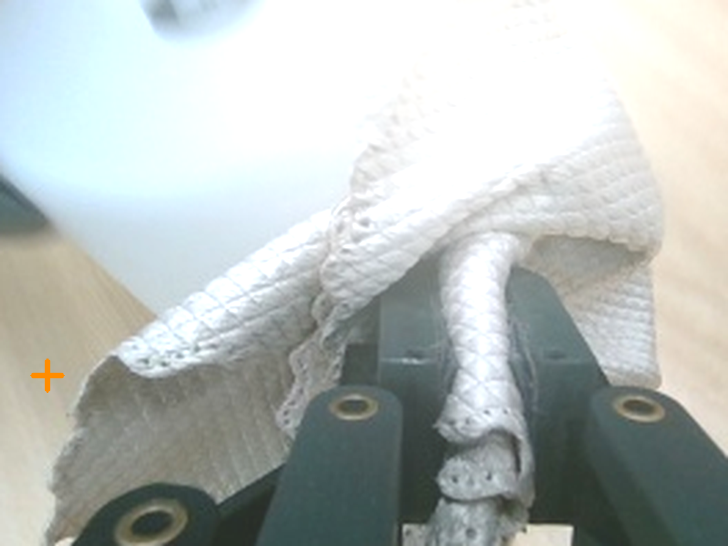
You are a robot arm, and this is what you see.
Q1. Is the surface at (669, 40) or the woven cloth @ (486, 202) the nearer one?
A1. The woven cloth @ (486, 202).

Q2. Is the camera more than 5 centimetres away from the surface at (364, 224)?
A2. Yep.

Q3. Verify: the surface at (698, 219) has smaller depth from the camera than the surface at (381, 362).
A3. Nope.

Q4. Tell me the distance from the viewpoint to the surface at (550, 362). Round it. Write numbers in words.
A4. Seven centimetres.

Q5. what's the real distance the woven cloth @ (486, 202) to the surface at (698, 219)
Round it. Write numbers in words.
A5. Fourteen centimetres.

